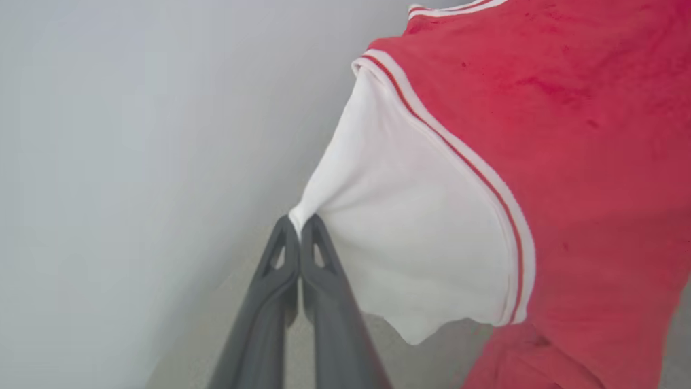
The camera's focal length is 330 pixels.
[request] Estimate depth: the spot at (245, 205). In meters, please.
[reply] approx. 0.55 m
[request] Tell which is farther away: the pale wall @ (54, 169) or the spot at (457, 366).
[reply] the pale wall @ (54, 169)
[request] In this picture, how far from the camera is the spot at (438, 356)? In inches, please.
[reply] approx. 11 in
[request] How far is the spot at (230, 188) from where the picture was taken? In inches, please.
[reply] approx. 20 in
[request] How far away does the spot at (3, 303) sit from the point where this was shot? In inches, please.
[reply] approx. 16 in
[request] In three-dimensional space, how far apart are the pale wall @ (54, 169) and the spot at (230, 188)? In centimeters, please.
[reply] approx. 23 cm
